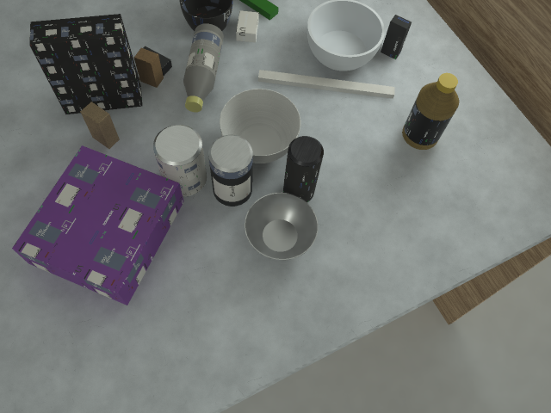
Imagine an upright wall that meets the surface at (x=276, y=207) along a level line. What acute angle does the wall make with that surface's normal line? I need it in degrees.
50

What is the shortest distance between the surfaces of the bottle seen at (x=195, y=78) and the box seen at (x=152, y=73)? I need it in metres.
0.045

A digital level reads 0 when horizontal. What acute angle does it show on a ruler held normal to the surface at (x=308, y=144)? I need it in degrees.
90

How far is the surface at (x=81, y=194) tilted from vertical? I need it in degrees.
90

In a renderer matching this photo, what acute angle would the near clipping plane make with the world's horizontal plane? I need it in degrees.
26

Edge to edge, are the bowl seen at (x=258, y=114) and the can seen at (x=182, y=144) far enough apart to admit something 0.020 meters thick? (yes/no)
yes

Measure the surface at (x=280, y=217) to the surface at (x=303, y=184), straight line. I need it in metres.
0.079

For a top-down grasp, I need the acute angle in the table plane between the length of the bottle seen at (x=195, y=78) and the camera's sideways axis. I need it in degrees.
84

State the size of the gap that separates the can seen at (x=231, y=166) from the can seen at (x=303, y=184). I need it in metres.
0.052

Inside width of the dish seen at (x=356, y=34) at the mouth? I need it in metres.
0.135

